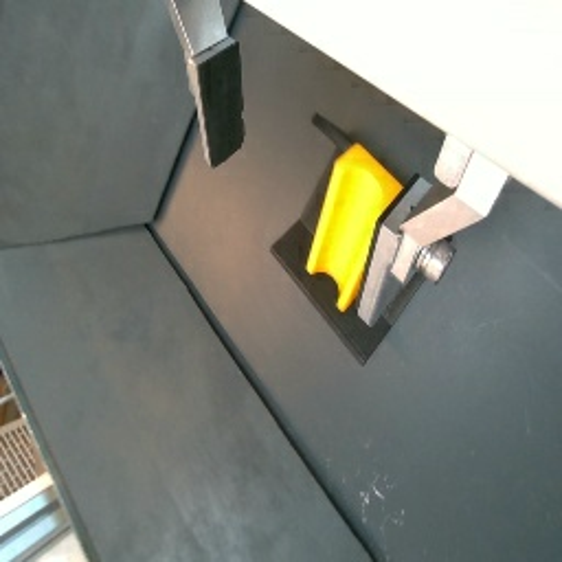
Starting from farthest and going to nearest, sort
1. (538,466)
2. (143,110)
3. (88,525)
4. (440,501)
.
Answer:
(143,110)
(88,525)
(440,501)
(538,466)

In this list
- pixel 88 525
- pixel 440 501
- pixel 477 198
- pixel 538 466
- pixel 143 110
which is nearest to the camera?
pixel 477 198

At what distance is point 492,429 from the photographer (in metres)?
0.284

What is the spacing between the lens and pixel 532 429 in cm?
27.0

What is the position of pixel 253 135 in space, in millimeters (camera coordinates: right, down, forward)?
(-23, -119, 374)

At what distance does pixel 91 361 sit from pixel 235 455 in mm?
191

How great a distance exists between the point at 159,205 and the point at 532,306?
0.414 m

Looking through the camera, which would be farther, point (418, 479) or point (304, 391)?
point (304, 391)

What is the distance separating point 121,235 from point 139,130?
11.4cm

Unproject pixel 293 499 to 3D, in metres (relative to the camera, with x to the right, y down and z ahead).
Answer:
(0.019, 0.171, 0.354)

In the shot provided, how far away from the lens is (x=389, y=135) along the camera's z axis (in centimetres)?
30.5

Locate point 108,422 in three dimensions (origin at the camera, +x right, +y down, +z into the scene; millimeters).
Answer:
(-184, 118, 378)

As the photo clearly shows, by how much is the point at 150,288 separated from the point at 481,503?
0.390 metres

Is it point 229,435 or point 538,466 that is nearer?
point 538,466

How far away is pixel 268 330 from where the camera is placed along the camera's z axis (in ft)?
1.269

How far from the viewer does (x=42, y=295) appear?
42.9 cm

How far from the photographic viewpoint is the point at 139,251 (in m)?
0.453

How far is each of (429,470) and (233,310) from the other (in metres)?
0.238

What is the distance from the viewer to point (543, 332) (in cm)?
26.1

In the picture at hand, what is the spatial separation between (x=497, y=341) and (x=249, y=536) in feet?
0.878

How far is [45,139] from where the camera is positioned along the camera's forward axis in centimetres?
40.3

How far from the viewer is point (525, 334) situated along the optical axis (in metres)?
0.267

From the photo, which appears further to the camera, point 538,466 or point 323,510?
point 323,510
